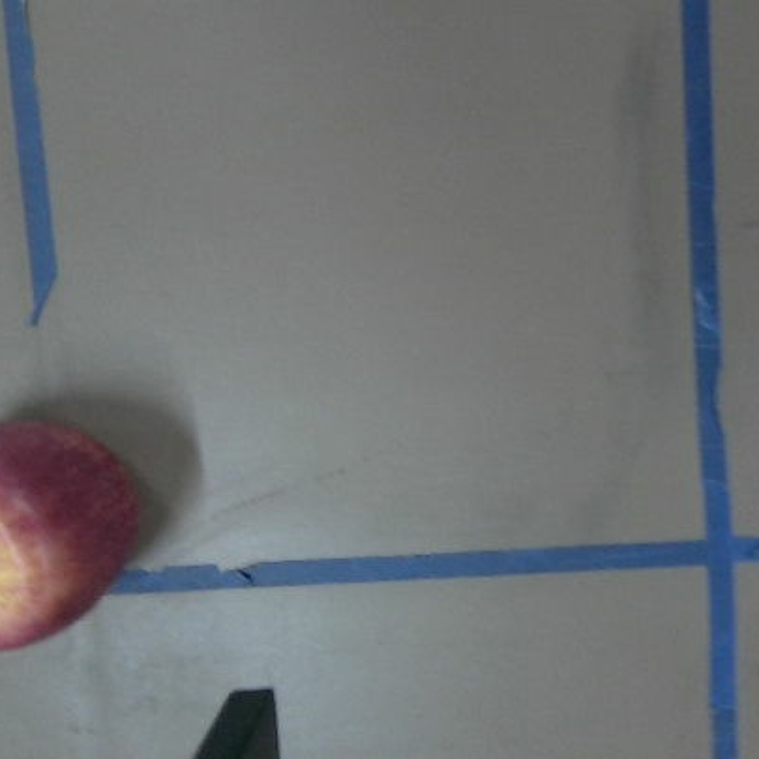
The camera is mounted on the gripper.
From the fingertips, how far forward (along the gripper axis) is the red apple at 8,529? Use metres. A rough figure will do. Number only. 0.11
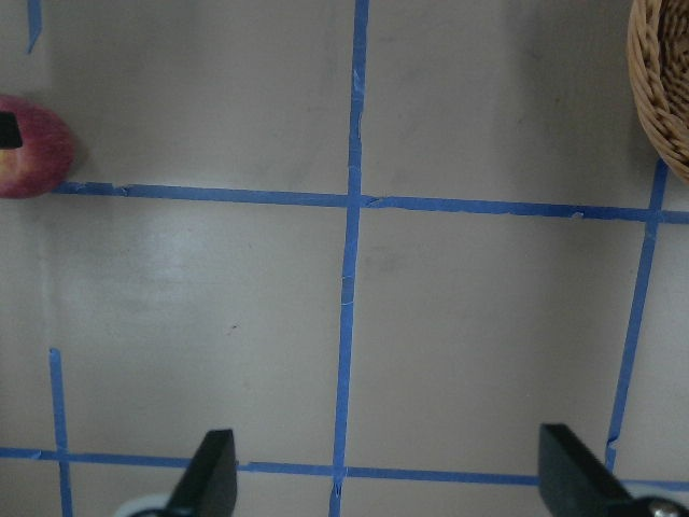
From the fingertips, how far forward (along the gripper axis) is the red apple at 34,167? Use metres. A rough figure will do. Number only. 0.19
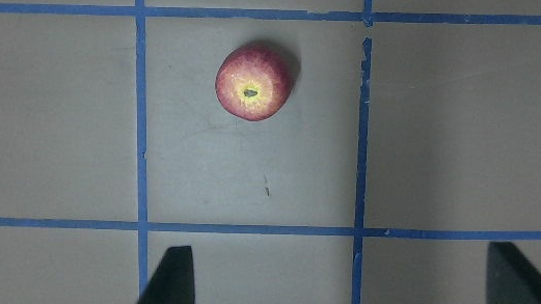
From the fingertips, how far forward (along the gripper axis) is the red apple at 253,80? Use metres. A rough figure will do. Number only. 0.30
